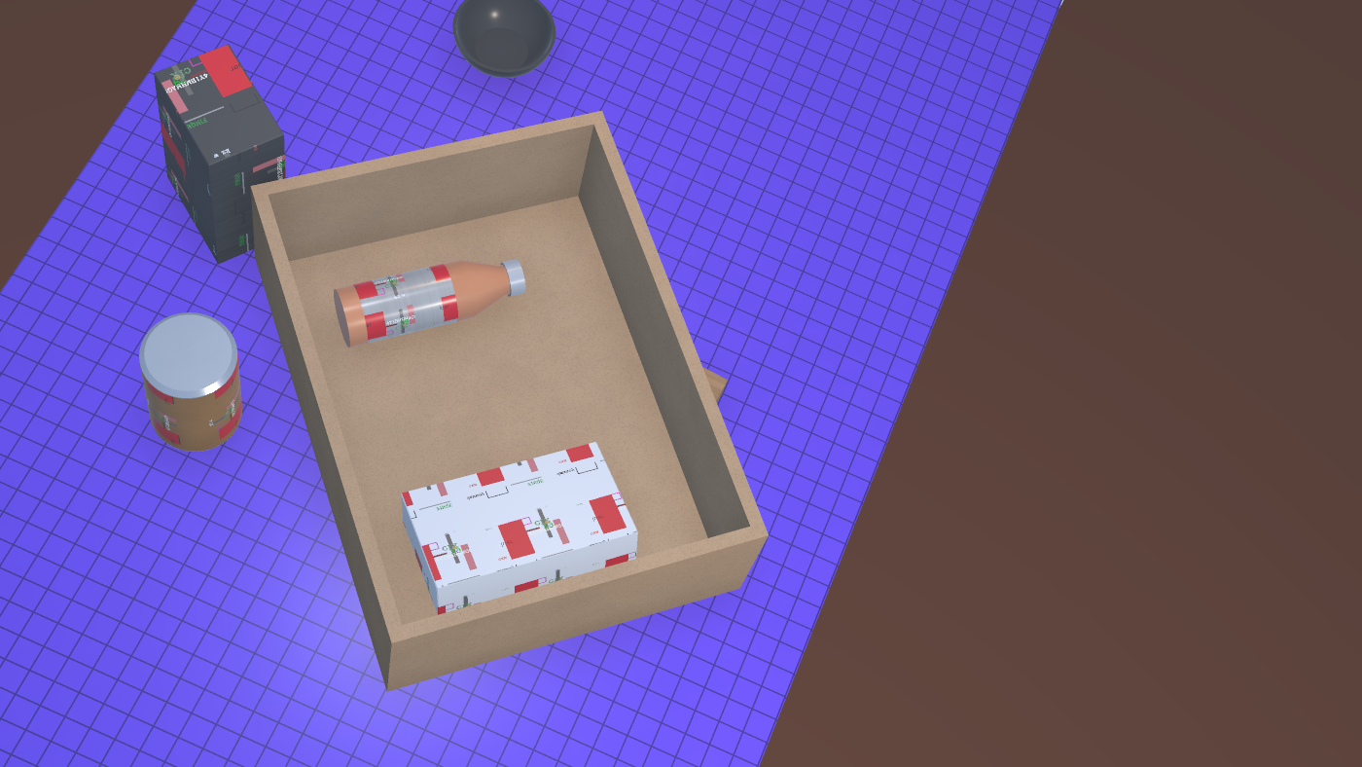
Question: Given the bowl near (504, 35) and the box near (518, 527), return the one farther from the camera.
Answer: the bowl

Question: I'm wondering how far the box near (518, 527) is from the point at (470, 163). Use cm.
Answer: 31 cm

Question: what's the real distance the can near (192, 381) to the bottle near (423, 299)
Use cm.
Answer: 22 cm

